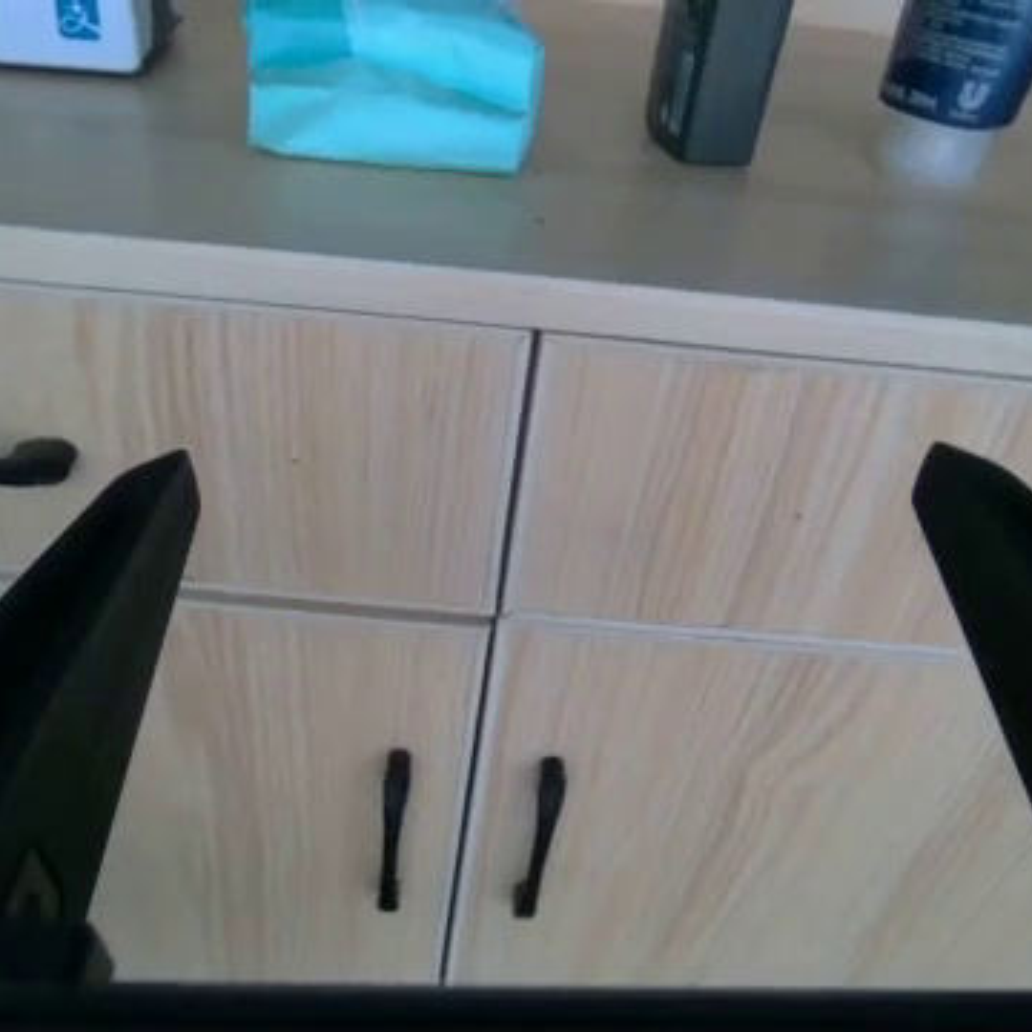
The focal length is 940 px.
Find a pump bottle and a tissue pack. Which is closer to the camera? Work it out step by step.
Pump bottle: pixel (723, 70), depth ~ 38.3 cm
Tissue pack: pixel (391, 70), depth ~ 34.2 cm
Depths: 34.2 < 38.3
Answer: tissue pack
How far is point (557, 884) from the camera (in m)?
0.53
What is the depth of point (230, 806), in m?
0.49
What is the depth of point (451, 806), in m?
0.48
